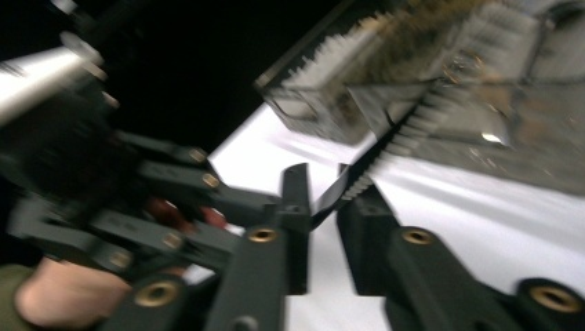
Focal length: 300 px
lens-to-surface at (153,186) distance (metres)	0.165
distance to the surface at (544,35) minus distance to the surface at (226,239) (metres)	0.135
estimated depth of the surface at (555,44) (metres)	0.239
greater camera distance (the surface at (293,239), the surface at (73,146))	surface at (73,146)
the surface at (555,44) ↔ the surface at (544,35) distance (metres)	0.022
the surface at (438,248) z-depth (metres)	0.064
range the surface at (226,239) to the surface at (73,146) (metres)	0.097
